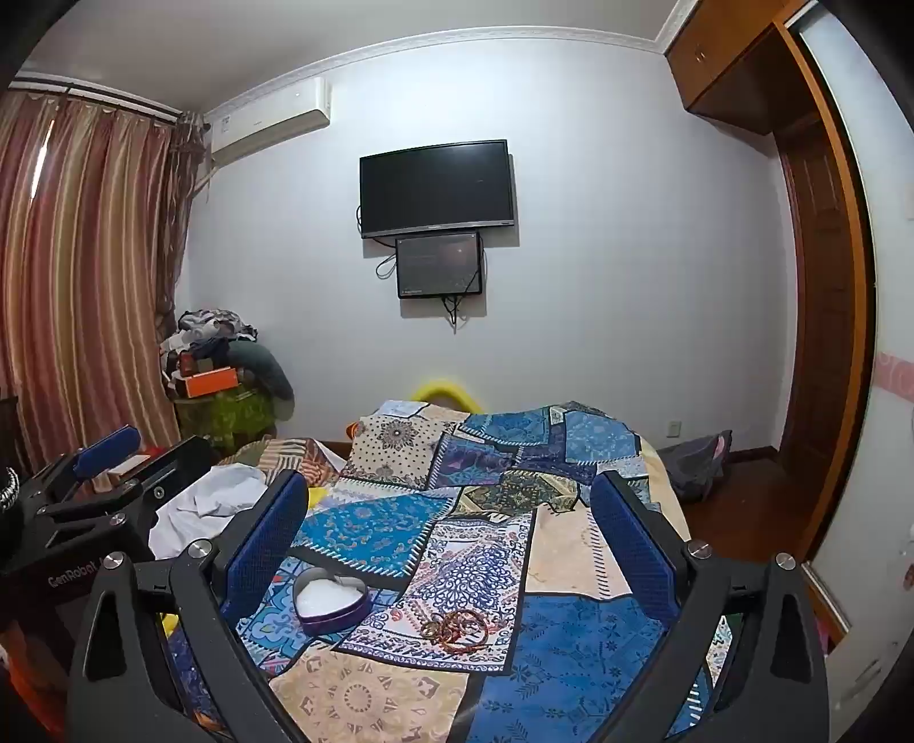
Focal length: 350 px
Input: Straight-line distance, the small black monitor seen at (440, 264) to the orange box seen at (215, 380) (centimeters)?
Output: 122.1 centimetres
